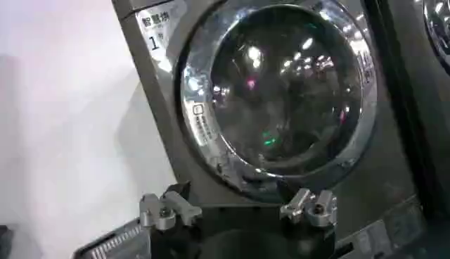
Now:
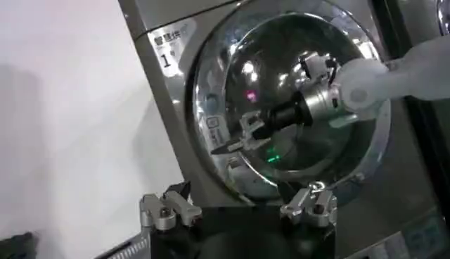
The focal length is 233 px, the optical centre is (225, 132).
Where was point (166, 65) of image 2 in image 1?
[155, 47]
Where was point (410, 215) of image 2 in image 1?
[392, 203]
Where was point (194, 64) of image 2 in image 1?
[184, 50]
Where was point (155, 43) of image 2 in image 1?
[142, 24]
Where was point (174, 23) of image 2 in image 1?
[163, 5]
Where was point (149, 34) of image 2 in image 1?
[137, 14]
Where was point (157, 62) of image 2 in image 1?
[145, 45]
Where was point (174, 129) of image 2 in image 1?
[162, 115]
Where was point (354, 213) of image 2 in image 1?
[340, 201]
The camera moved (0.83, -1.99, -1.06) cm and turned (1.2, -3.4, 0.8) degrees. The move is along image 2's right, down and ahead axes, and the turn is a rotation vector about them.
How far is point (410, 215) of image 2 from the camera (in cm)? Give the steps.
In image 1: (392, 203)
Lens distortion: small
Without the rotation = (392, 203) rotated by (-1.2, 3.4, -0.8) degrees = (416, 209)
Shift in x = 416 − 410 = 6 px, too small to triangulate
Estimated depth ≈ 67.5 cm
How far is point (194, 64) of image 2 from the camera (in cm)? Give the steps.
In image 1: (184, 50)
Lens distortion: small
Without the rotation = (184, 50) rotated by (-1.2, 3.4, -0.8) degrees = (197, 57)
Shift in y = 57 − 64 = -7 px, too small to triangulate
Estimated depth ≈ 59.1 cm
